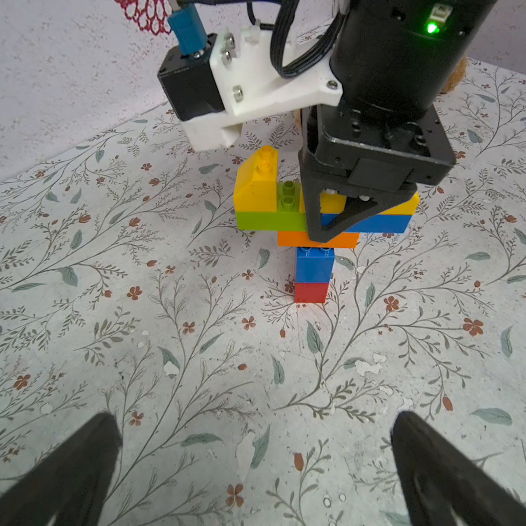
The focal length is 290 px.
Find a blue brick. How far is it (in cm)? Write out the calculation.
Location: (316, 260)
Edge pixels: (296, 265), (332, 266)
Apparent span = √((332 - 296)² + (266 - 265)²) = 36 px
Real span ≈ 3.1 cm
Distance = focal length · real span / apparent span = 290 · 3.1 / 36 = 25.0 cm
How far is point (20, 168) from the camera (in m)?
0.49
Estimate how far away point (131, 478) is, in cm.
23.5
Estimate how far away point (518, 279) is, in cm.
29.8
